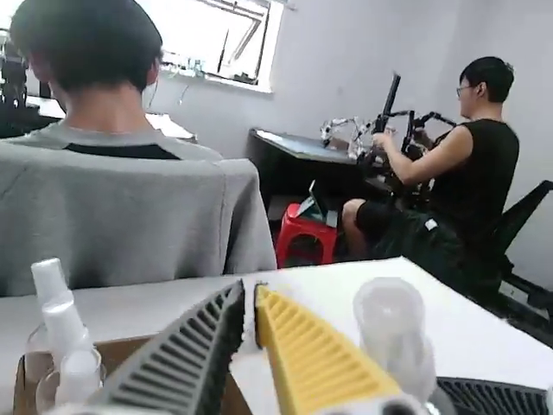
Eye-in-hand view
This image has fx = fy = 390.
Next: the spot at (365, 107) or the spot at (368, 392), which is closer to the camera?
spot at (368, 392)

Measure how far the spot at (248, 382) and the spot at (516, 195) are from each other. (in m) Digits only.
2.79

If I'm looking through this camera, how far away is the spot at (516, 195) (m)? Digits only.
2.67

